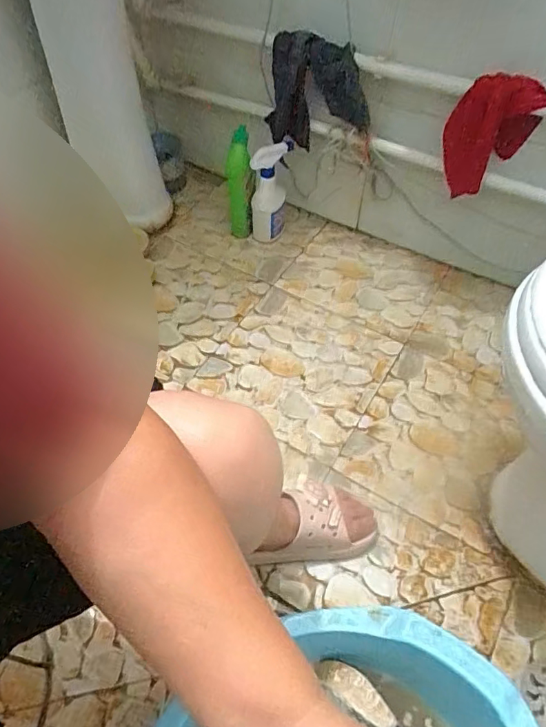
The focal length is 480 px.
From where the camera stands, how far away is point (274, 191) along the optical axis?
1.001 m

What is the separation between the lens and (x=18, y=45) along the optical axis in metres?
0.797

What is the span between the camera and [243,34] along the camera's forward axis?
90.4 cm

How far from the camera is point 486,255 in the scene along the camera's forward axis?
3.167 feet

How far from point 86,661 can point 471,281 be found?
36.66 inches

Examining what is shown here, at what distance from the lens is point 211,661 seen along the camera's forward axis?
9.57 inches

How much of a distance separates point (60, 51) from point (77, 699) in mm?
990

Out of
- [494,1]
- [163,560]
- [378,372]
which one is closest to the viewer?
[163,560]

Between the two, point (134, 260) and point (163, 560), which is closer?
point (163, 560)

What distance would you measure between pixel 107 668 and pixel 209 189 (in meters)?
0.987

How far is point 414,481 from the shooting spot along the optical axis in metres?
0.759

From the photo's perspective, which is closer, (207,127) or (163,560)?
(163,560)

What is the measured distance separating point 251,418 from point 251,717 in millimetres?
174

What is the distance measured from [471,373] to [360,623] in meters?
0.527

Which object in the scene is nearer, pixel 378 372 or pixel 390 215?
pixel 378 372

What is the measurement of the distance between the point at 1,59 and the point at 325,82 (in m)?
0.558

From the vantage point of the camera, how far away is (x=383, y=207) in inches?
39.71

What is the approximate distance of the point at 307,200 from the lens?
1.085m

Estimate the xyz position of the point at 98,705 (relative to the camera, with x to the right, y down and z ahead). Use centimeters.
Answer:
(-21.2, 41.6, 58.8)

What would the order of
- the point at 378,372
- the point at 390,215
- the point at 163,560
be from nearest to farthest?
the point at 163,560, the point at 378,372, the point at 390,215

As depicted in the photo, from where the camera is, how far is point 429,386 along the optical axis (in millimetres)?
862

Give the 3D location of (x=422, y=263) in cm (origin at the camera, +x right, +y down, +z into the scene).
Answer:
(32.5, -21.7, 104.8)

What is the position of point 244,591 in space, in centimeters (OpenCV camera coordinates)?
(-1.6, 12.6, 26.7)
